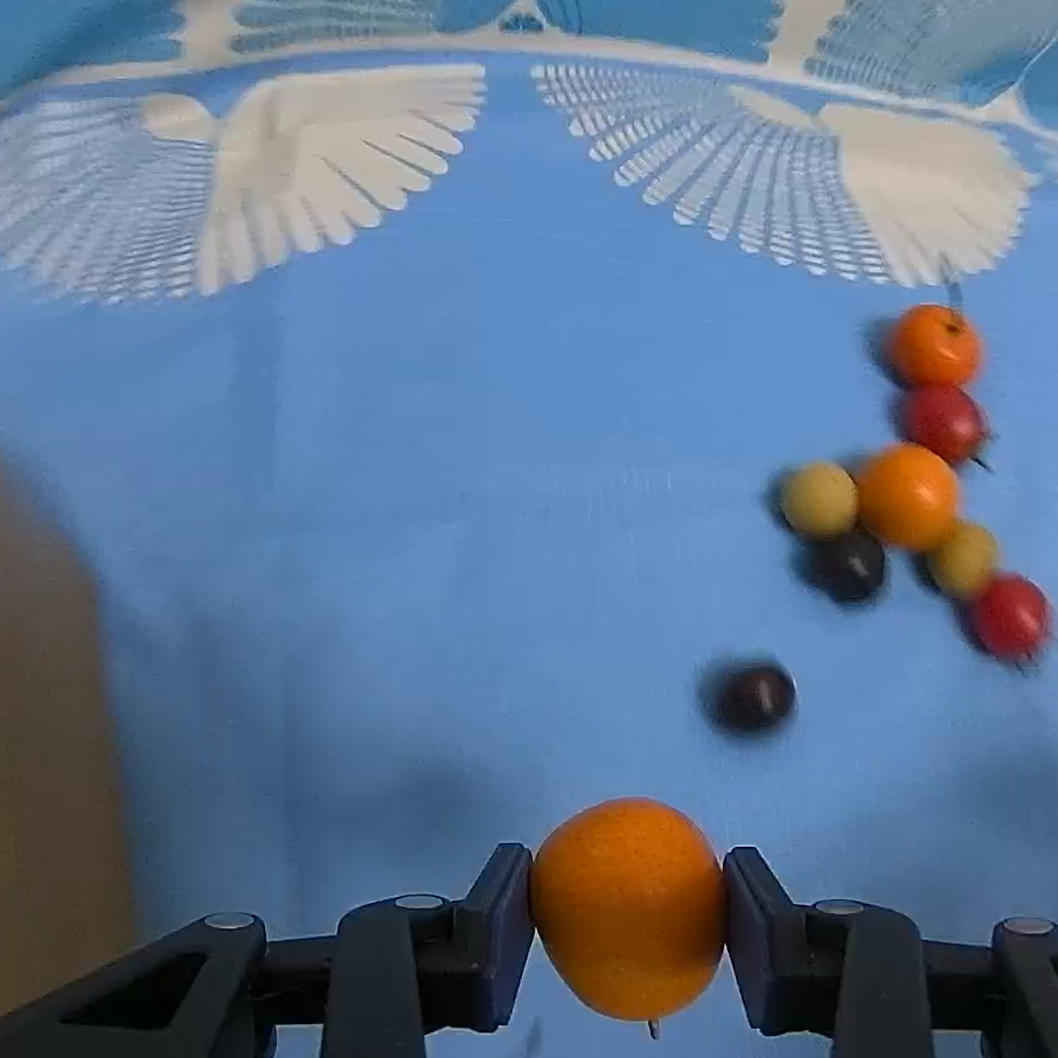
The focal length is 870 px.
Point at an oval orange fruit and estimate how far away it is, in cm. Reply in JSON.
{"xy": [628, 879], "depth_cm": 12.9}
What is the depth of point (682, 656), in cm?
27.7
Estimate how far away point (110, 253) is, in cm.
28.6
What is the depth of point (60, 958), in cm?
16.2
